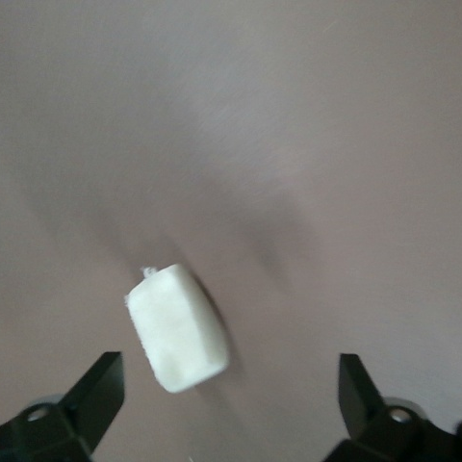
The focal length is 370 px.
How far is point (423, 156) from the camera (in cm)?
21.9
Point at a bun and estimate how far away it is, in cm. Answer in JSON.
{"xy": [177, 327], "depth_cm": 20.3}
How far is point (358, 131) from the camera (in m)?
0.22
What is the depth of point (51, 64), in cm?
24.2
